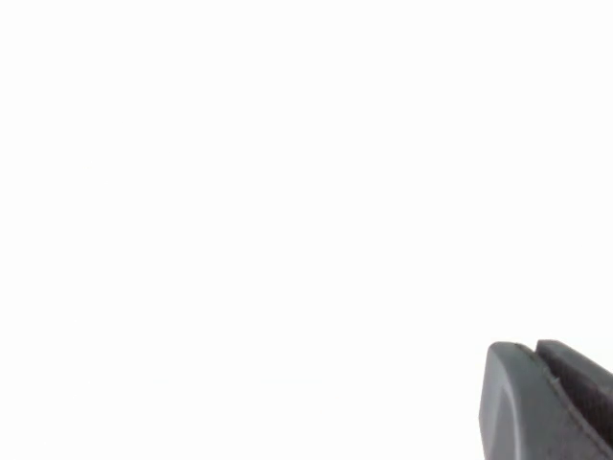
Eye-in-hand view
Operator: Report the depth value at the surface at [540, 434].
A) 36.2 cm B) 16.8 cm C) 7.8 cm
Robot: C
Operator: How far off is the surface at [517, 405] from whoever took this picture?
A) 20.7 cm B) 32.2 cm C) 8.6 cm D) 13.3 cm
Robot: C
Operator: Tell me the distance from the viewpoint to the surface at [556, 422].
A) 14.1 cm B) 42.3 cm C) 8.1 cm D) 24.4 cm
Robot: C
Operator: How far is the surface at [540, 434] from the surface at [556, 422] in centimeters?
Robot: 0.5 cm
